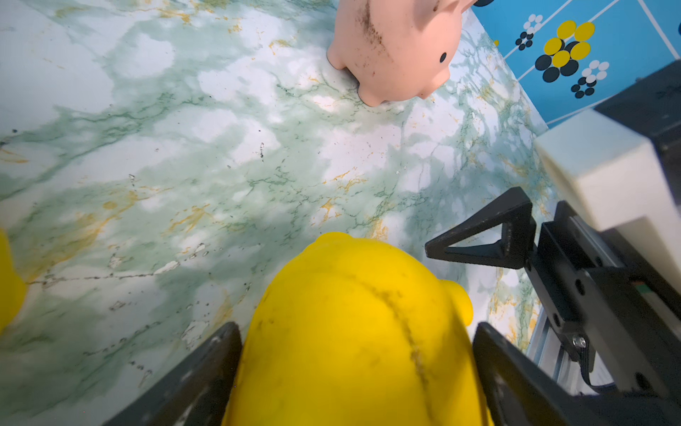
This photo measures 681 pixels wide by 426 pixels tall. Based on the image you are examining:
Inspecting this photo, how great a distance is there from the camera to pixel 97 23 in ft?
0.501

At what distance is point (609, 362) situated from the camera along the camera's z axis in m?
0.116

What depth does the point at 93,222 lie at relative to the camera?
0.403 feet

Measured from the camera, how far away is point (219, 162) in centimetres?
16.2

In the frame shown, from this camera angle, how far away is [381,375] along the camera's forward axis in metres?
0.069

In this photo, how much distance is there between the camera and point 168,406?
0.063m

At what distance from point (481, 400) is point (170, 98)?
0.223m

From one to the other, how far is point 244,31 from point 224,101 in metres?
0.073

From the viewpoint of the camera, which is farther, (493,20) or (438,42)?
(493,20)

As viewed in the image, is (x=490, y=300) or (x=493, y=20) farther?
(x=493, y=20)

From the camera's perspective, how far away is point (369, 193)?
0.700 feet

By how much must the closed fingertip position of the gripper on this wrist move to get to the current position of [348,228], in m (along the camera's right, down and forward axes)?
(-0.002, -0.030, 0.097)

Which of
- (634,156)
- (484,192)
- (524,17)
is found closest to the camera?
(634,156)

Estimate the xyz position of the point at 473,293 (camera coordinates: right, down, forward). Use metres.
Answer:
(0.119, 0.084, 0.234)

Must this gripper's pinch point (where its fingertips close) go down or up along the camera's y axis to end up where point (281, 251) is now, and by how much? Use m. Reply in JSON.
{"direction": "up", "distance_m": 0.019}

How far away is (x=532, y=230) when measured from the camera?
170mm

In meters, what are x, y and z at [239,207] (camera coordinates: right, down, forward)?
(-0.075, 0.004, 0.159)

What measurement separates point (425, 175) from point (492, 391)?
0.653 feet

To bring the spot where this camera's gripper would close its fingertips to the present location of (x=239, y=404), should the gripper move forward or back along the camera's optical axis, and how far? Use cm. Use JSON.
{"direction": "back", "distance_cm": 2.2}

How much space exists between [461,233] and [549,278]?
6.3 cm

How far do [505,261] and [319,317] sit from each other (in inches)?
6.75

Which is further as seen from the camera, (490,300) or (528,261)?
(490,300)

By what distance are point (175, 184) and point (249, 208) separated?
4.4 cm

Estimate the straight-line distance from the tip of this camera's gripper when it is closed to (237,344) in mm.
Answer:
47

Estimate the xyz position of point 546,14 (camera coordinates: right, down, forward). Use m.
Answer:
(0.384, -0.345, 0.469)

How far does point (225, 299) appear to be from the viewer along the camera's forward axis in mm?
139

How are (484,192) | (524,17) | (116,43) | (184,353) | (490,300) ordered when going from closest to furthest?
(184,353) → (116,43) → (490,300) → (484,192) → (524,17)
